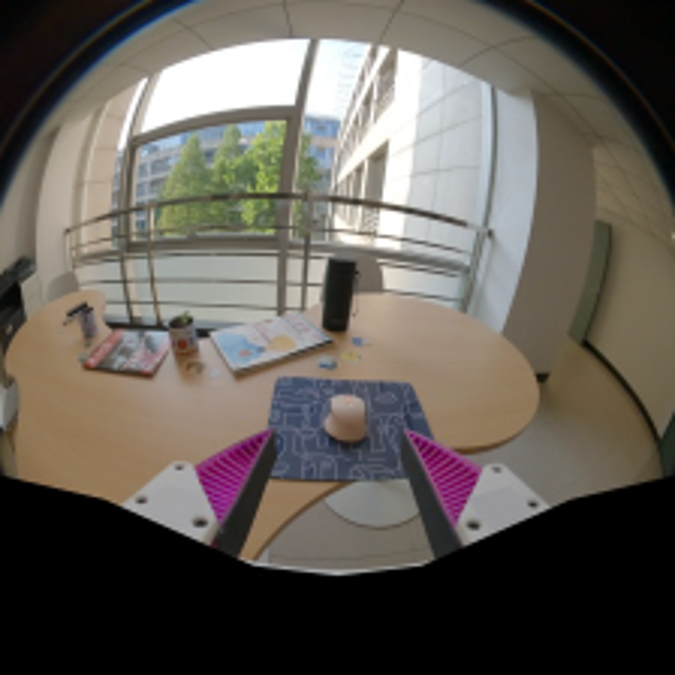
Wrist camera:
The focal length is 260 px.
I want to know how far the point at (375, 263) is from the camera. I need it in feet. I'd estimate 5.0 feet.
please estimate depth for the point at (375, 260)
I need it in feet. Maybe 5.0 feet.
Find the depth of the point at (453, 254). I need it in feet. Close to 6.6 feet.
